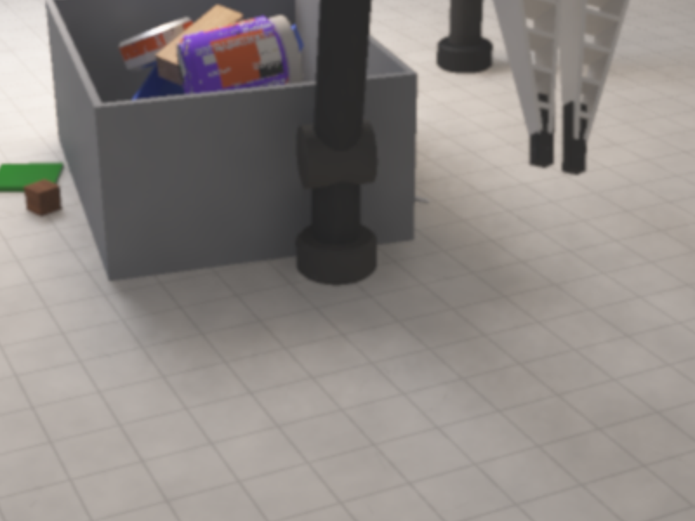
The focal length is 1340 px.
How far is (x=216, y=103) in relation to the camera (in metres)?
1.191

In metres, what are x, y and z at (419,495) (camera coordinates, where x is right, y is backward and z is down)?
(0.050, -0.932, 0.163)

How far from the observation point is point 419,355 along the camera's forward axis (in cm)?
110.9

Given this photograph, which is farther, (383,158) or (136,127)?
(383,158)

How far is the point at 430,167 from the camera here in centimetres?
148.8

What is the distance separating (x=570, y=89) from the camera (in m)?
0.694

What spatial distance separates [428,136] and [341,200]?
1.312ft

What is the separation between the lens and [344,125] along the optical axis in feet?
3.808

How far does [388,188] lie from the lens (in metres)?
1.281

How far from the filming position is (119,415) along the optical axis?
1.023 meters

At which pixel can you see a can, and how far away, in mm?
(150, 44), 1418 mm

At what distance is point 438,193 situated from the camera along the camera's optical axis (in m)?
1.420

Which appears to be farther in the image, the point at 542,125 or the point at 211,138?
the point at 211,138

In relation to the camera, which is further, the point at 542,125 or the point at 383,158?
the point at 383,158

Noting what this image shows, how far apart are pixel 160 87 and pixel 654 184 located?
55.0 centimetres

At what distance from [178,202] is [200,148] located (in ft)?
0.181

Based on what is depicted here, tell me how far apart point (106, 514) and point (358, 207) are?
0.419 m

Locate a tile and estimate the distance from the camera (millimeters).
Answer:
(23,176), 1446 millimeters

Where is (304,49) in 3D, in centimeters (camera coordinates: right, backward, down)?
(-5.0, -157.5, -24.9)
